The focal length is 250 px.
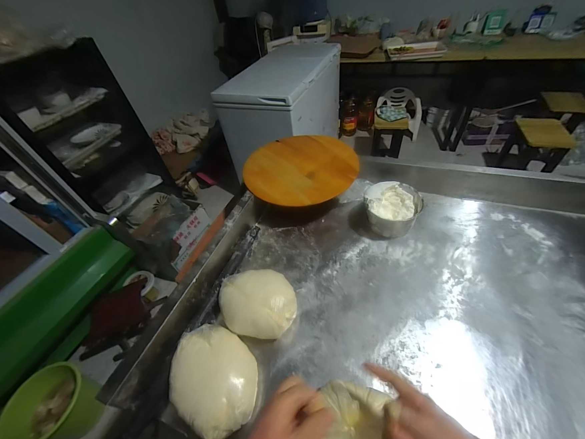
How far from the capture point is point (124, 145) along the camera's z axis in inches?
60.45

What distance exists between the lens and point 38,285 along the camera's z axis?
1.05 m

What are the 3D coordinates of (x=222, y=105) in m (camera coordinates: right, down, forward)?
(-0.427, -0.696, 1.515)

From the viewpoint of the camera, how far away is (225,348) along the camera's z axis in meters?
0.49

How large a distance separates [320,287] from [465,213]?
487mm

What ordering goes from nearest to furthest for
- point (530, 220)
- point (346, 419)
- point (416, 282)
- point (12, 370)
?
point (346, 419)
point (416, 282)
point (530, 220)
point (12, 370)

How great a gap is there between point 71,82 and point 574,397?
2096 millimetres

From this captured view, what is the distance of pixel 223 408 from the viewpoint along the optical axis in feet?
1.38

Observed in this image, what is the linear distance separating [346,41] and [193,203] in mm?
2039

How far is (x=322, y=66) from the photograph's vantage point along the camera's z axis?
1707 millimetres

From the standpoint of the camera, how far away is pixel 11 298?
0.98 meters

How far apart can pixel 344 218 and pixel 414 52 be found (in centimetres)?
188.2

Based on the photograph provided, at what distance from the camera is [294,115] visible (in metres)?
1.42

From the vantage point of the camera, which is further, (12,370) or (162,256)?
(162,256)

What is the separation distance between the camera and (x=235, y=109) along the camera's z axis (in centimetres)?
150.3

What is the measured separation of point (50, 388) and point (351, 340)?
4.544ft

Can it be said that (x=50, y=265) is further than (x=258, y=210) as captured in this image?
Yes

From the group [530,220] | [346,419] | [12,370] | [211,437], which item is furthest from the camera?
[12,370]

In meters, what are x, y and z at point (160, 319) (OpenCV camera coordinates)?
(-0.272, 0.206, 0.509)

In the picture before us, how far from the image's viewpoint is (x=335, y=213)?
78.4cm

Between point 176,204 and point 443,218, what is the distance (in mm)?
1456

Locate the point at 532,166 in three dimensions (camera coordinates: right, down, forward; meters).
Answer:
(1.709, -0.379, 1.767)

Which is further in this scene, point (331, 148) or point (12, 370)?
point (12, 370)
